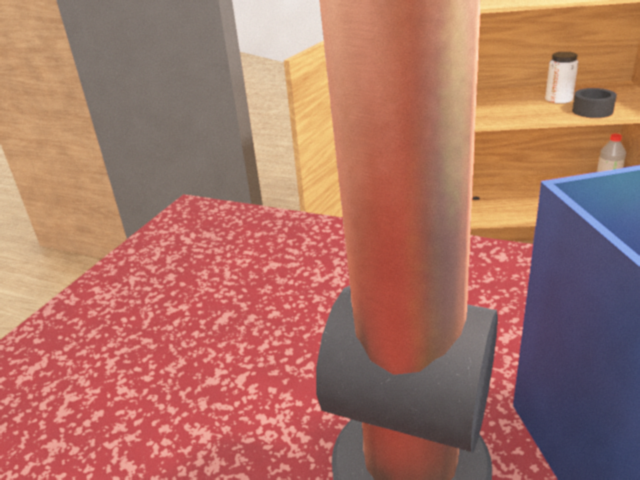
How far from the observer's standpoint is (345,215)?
315 mm

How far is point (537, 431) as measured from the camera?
0.48 m

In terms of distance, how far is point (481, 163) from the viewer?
1.95 meters

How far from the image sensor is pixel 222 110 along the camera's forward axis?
1573 millimetres

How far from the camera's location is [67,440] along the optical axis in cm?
53.3

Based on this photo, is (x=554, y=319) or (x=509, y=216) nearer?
(x=554, y=319)

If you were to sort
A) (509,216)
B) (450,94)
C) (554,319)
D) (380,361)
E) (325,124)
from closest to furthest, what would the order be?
(450,94), (380,361), (554,319), (325,124), (509,216)

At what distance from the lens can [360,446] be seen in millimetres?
460

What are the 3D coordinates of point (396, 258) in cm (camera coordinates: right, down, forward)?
(3.9, 0.9, 30.5)

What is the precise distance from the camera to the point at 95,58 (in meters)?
1.66

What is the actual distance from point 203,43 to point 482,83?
84.9cm

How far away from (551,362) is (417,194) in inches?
9.05

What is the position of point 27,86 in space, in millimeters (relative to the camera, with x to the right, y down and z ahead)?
(-977, -513, 1995)

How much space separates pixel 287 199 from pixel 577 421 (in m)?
2.25

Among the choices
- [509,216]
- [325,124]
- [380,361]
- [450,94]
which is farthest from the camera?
[509,216]

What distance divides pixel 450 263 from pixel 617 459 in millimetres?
180

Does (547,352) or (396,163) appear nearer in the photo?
(396,163)

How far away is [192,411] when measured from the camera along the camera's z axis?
551mm

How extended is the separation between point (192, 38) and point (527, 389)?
1.28 meters

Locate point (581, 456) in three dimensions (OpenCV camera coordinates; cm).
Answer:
(18.3, 15.1, 41.7)

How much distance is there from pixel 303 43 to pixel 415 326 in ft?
13.79

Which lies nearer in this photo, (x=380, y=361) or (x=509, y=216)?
(x=380, y=361)

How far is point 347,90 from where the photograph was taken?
26.3 cm
